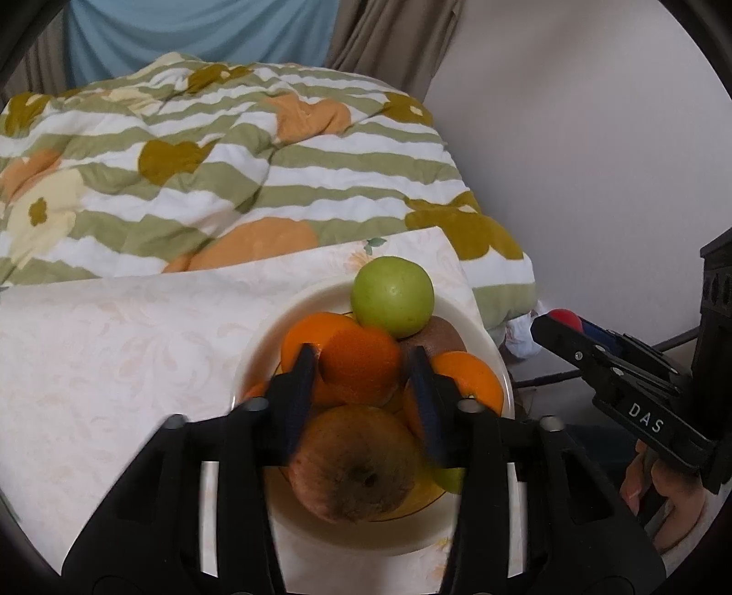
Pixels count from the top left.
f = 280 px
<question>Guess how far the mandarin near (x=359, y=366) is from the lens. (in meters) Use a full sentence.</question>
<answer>The mandarin near (x=359, y=366) appears at a camera distance of 0.124 meters.</answer>
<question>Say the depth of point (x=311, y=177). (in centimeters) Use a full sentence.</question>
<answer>The distance between the lens and point (x=311, y=177) is 55.5 centimeters.</answer>
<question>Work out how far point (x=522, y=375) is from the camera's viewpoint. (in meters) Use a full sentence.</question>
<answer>The distance between the lens and point (x=522, y=375) is 0.689 meters.</answer>
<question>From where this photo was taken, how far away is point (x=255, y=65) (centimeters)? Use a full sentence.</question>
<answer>From where the picture was taken, point (x=255, y=65) is about 70.3 centimeters away.</answer>
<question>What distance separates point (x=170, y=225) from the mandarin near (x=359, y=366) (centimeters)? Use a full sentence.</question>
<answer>From point (x=170, y=225) to the mandarin near (x=359, y=366) it is 37.9 centimeters.</answer>
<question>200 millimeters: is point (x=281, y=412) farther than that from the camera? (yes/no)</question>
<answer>no</answer>
